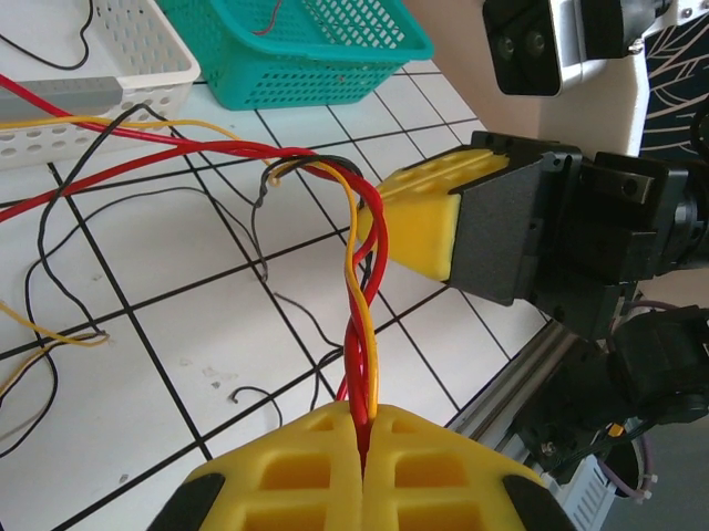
Is distance camera to the surface at 276,282 smaller than 80 centimeters? (yes/no)
Answer: Yes.
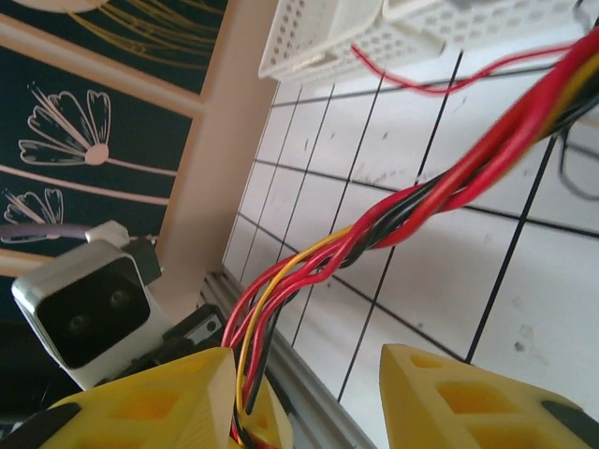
Is distance camera to the surface at 236,75 smaller than 100 centimeters? (yes/no)
Answer: Yes.
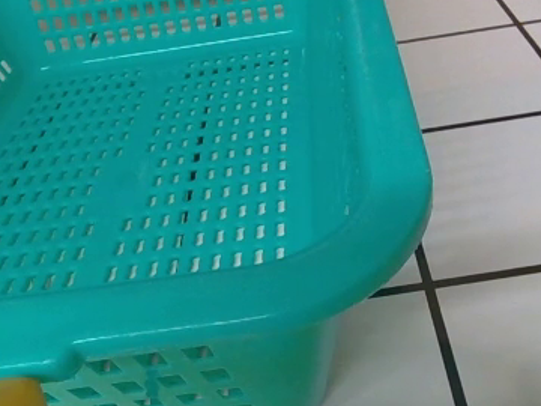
Is distance camera to the surface at 136,211 smaller than 16 centimeters? (yes/no)
Answer: No.
